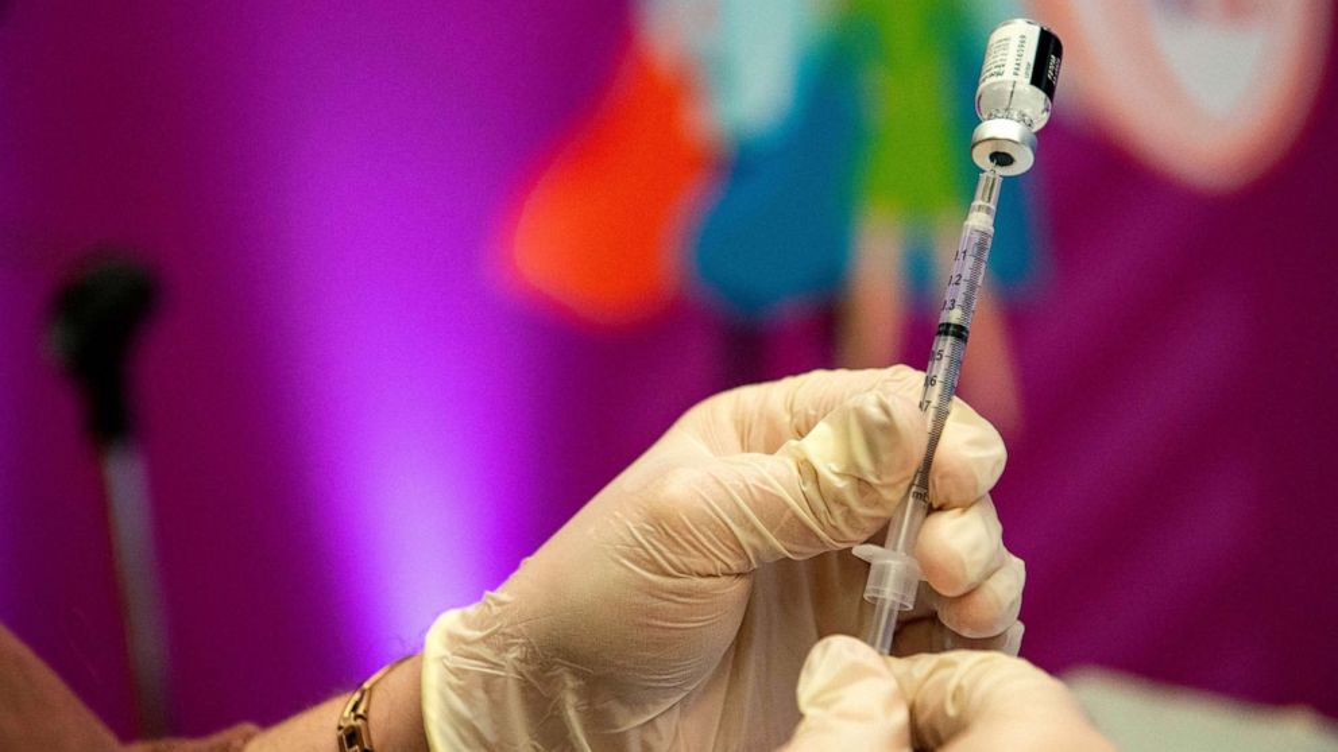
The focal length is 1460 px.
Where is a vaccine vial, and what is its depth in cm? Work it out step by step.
Position in the image: (1014, 95)
Endpoints: (998, 171), (1031, 20)
Size in the image = √((1031 - 998)² + (171 - 20)²) = 155 px
Real size ≈ 2.9 cm
Distance from the camera = focal length · real size / size in the image = 1460 · 2.9 / 155 = 27.3 cm
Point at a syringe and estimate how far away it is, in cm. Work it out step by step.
Position in the image: (996, 154)
Endpoints: (871, 644), (1033, 24)
Size in the image = √((1033 - 871)² + (644 - 24)²) = 641 px
Real size ≈ 12.3 cm
Distance from the camera = focal length · real size / size in the image = 1460 · 12.3 / 641 = 28.0 cm
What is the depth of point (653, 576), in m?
0.296
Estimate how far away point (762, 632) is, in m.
0.324
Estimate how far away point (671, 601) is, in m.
0.298
